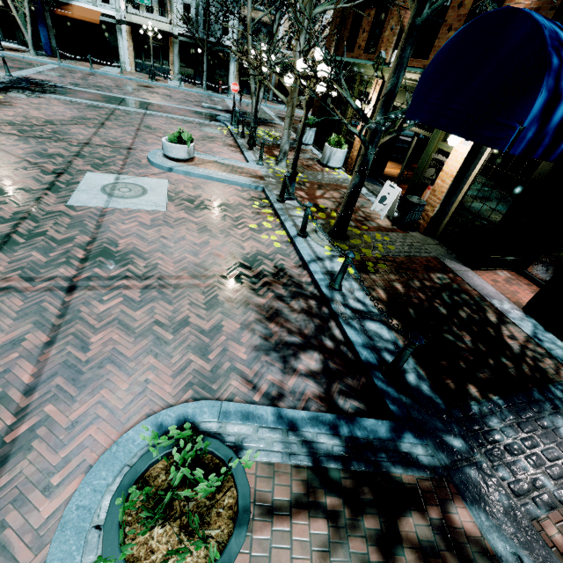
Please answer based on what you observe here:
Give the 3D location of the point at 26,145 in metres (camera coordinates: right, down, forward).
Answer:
(-7.53, -4.02, 8.33)

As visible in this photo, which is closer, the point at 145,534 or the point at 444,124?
the point at 145,534

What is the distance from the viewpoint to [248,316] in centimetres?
471

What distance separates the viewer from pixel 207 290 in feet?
16.4

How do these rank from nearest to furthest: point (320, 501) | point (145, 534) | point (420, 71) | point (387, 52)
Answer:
point (145, 534) → point (320, 501) → point (420, 71) → point (387, 52)

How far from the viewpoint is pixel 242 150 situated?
39.7ft

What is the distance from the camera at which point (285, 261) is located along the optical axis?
6234 mm

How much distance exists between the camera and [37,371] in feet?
10.9

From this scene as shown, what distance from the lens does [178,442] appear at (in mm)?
2434

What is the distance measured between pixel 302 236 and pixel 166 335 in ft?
13.3

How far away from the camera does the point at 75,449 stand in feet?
9.21

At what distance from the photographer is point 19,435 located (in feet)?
9.21

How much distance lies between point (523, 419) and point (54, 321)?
6.76 meters

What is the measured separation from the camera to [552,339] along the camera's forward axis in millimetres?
5711

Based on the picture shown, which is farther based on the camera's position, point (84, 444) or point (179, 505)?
point (84, 444)

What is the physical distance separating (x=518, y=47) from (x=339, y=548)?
5.33 m

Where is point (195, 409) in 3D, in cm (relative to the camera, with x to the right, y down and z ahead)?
(-97, 145, 320)

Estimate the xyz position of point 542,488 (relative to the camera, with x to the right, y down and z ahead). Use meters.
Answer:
(3.05, 2.42, 3.29)

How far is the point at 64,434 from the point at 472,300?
745cm

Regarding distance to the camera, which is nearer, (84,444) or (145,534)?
(145,534)

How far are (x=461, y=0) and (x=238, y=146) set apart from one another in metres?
8.68

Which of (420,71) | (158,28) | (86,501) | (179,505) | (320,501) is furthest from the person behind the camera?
(158,28)

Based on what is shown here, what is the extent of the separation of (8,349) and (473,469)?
5.79 metres
